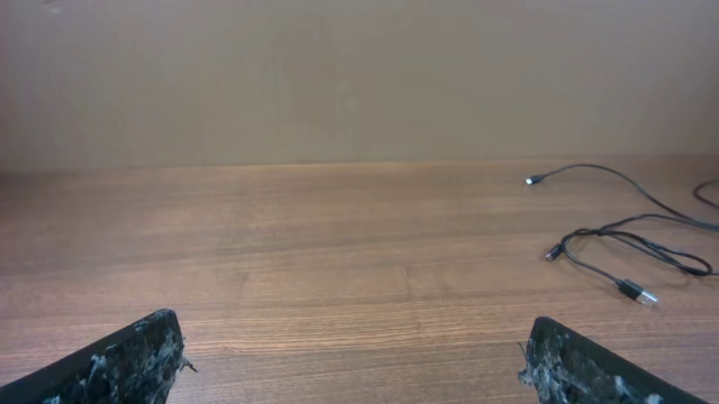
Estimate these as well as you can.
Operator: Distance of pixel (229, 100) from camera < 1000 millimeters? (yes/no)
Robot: Yes.
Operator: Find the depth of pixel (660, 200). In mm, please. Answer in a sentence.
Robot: The depth is 514 millimeters.
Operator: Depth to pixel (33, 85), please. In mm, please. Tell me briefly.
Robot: Looks like 530 millimeters.
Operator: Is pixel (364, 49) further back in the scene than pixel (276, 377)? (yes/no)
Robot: Yes.
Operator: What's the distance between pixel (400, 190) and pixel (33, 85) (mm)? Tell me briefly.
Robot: Around 561 millimeters, point to point.
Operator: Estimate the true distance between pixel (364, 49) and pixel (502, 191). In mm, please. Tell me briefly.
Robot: ~293 millimeters
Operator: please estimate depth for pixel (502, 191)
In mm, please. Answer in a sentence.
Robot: The depth is 536 millimeters.
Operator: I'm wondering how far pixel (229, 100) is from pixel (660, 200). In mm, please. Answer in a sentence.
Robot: That's roughly 650 millimeters.
